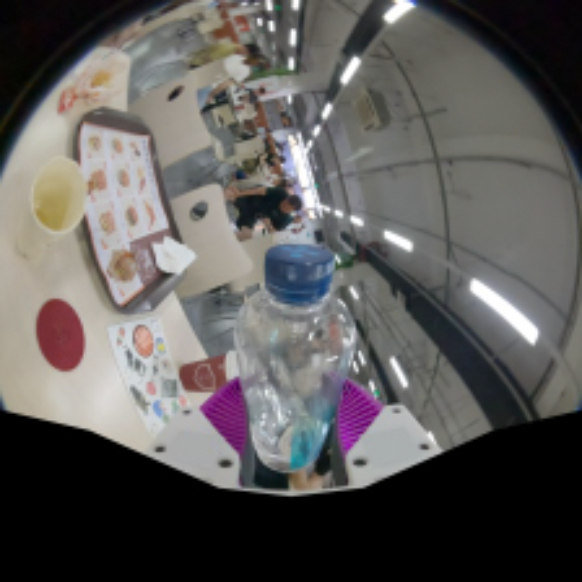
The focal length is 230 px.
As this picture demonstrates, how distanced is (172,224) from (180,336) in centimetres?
27.2

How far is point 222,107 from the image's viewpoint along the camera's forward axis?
2361 mm

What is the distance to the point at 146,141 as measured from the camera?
1.250 ft

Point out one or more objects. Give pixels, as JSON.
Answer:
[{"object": "pale yellow paper cup", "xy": [50, 203]}, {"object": "round red mat", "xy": [61, 331]}, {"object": "blue cap", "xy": [300, 271]}, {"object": "white desk", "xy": [32, 281]}]

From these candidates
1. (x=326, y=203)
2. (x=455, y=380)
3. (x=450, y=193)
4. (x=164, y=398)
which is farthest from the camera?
(x=326, y=203)

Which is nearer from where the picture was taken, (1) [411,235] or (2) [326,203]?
(1) [411,235]

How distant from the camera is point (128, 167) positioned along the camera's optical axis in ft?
1.06

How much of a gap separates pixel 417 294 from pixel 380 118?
3.46 m

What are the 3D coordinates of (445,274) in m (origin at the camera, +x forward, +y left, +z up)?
(3.513, -2.848, 0.292)

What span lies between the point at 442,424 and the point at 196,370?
5.71m

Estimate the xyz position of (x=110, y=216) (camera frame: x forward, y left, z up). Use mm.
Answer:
(279, 315, 126)

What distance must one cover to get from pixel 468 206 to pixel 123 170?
11.756 ft

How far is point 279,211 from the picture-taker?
246.5 cm

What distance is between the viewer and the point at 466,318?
2.99 m

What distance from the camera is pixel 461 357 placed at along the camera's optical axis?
2649mm

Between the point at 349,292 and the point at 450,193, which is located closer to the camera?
the point at 450,193

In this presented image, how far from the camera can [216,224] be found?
64.8cm

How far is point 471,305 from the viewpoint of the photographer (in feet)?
9.30
